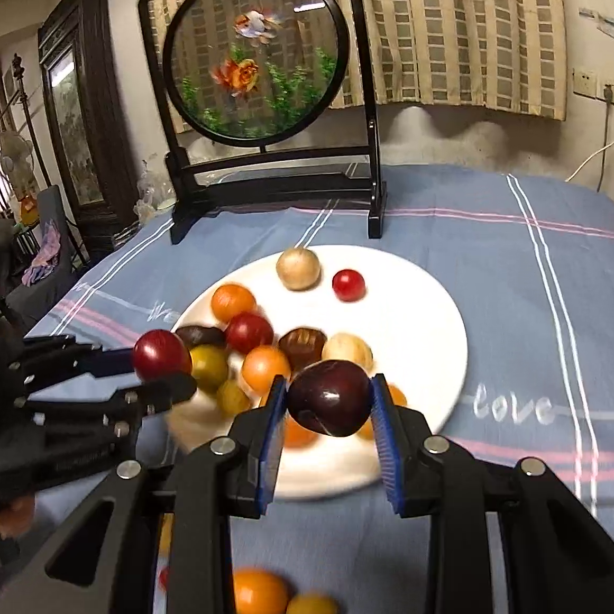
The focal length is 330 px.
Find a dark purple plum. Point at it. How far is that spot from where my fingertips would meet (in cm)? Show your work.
Where the fingertips would meet: at (333, 391), depth ≈ 12.9 cm
Dark purple plum: at (330, 396), depth ≈ 10.0 cm
Ahead = object depth - fingertip depth = 10.0 - 12.9 = -2.9 cm
Right of the fingertips ≈ -0.1 cm
Down from the fingertips ≈ -0.7 cm
Total distance = √(ahead² + right² + down²) = √((-2.9)² + (-0.1)² + (-0.7)²) = 3.0 cm
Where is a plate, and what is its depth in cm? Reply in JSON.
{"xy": [420, 301], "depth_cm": 28.3}
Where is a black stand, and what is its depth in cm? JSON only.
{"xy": [256, 63], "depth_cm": 36.1}
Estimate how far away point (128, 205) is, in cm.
132.5
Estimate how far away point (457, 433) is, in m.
0.202
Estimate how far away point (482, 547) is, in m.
0.040
